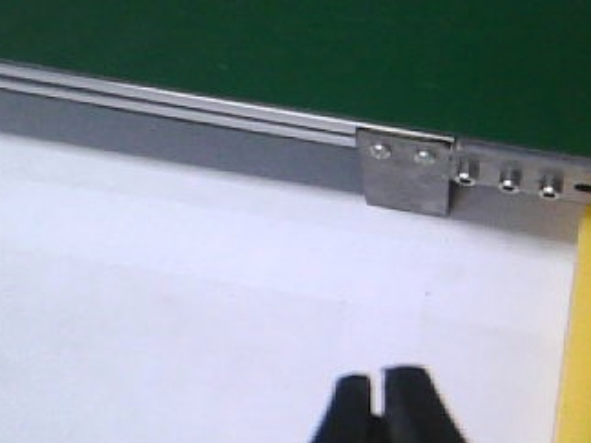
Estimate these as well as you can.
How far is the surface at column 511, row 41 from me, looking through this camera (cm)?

29.7 cm

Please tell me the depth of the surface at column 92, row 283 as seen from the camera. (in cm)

37.1 cm

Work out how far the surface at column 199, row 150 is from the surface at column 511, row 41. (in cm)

14.7 cm

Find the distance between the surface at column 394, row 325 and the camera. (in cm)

34.6 cm

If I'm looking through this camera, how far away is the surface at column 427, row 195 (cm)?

33.6 cm

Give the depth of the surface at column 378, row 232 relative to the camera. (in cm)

35.9 cm

